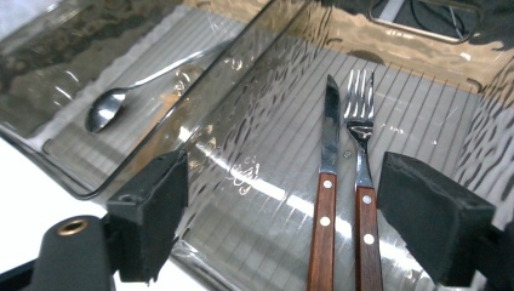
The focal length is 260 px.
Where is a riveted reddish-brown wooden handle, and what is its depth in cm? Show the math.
Location: (320, 279)
Opposite edges: (313, 231), (334, 232)
Size in the image = √((334 − 313)² + (232 − 231)²) = 21 px
Physical size ≈ 1.4 cm
Distance = focal length × physical size / size in the image = 260 × 1.4 / 21 = 17.3 cm
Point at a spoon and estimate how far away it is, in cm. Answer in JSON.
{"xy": [106, 106], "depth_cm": 25.0}
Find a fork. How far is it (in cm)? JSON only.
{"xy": [359, 114], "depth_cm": 23.1}
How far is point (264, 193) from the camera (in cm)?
20.4
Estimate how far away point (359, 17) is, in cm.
25.2
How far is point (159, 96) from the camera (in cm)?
26.3
